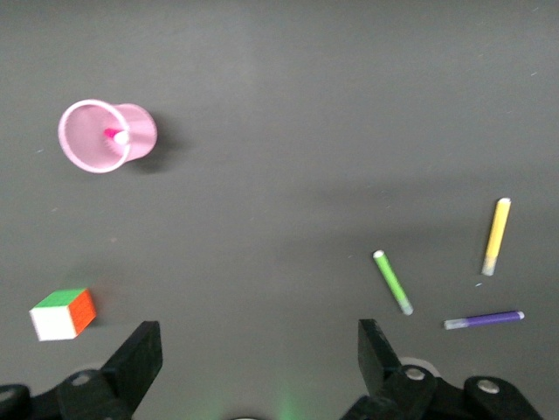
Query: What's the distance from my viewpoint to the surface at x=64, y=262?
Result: about 58.0 centimetres
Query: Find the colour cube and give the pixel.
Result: x=64, y=313
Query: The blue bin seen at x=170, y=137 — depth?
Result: I can't answer that: there isn't a blue bin in the photo.
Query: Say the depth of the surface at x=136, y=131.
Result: about 45.1 centimetres
